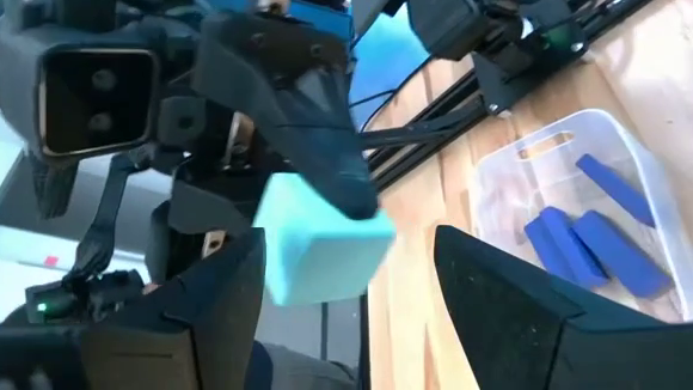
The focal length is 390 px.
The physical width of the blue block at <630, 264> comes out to 2.7 cm.
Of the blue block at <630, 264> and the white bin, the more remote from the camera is the white bin.
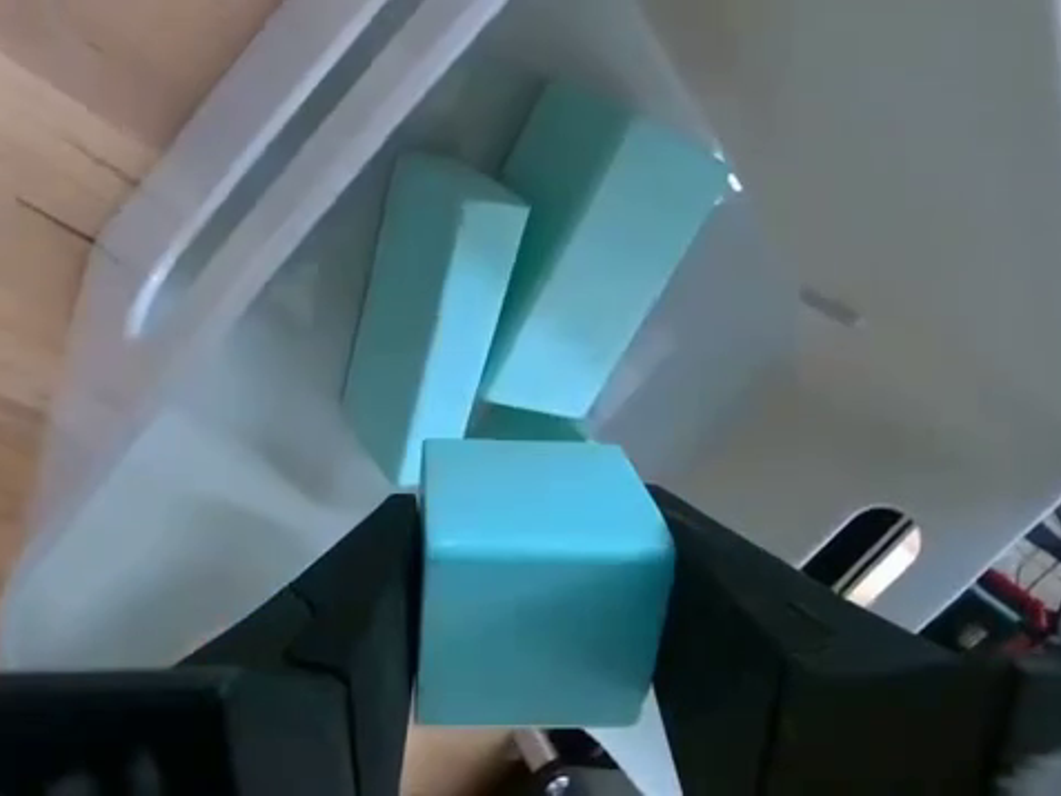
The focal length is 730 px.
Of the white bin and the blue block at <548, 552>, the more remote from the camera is the white bin.
